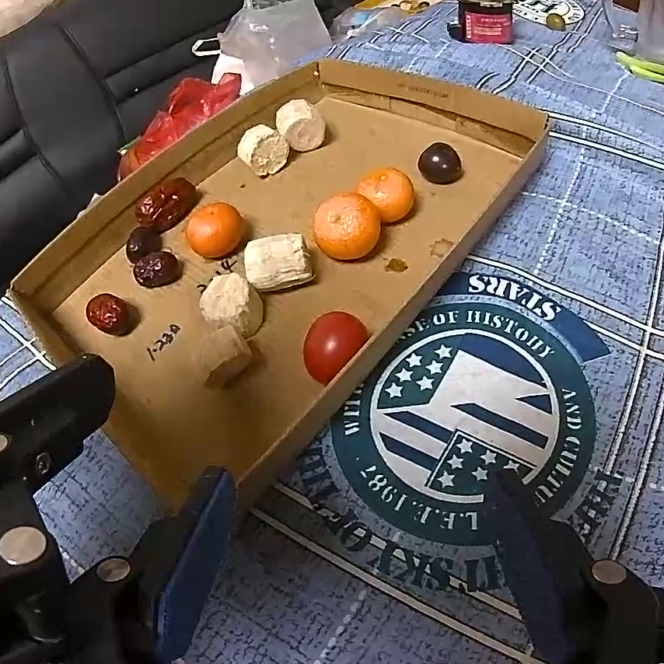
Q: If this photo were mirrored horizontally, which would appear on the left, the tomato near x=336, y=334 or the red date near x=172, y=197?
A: the tomato
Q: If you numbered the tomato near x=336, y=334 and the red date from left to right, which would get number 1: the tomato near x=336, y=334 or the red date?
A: the red date
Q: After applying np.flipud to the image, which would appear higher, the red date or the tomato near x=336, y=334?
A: the tomato
